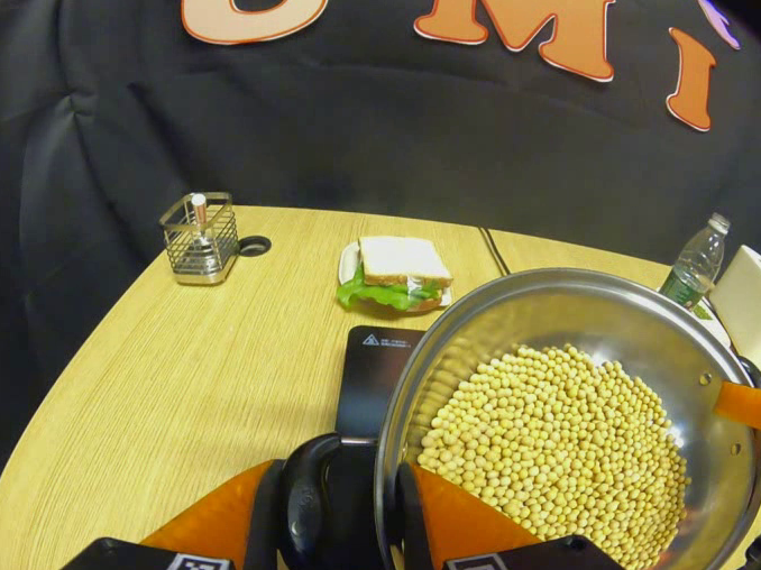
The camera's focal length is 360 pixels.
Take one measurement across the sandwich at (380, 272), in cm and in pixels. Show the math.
True span: about 14.6 cm
Endpoints: (340, 269), (451, 278)
Span in the image = sqrt((451 - 340)^2 + (278 - 269)^2) = 111 px
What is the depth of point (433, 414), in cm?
19.6
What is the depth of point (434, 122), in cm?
50.8
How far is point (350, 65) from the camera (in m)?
0.460
